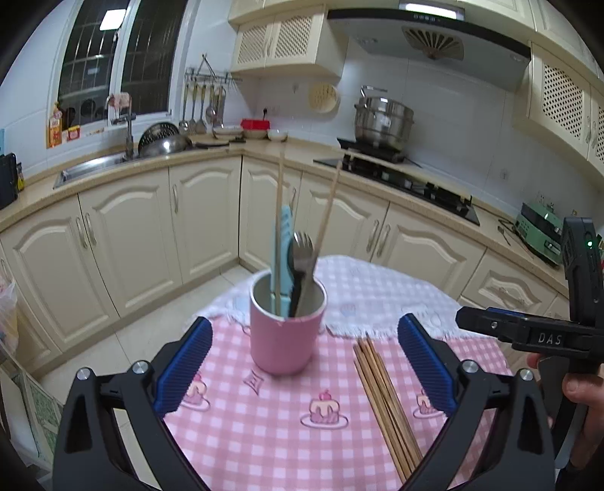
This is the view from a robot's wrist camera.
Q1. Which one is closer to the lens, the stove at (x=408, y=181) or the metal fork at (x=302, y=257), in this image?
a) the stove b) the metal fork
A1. b) the metal fork

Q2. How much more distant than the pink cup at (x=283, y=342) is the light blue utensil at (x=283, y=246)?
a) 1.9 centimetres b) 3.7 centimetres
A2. b) 3.7 centimetres

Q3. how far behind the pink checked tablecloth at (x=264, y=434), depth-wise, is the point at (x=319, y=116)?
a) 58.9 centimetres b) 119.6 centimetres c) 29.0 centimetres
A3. b) 119.6 centimetres

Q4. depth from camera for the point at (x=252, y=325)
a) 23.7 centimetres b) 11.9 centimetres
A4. a) 23.7 centimetres

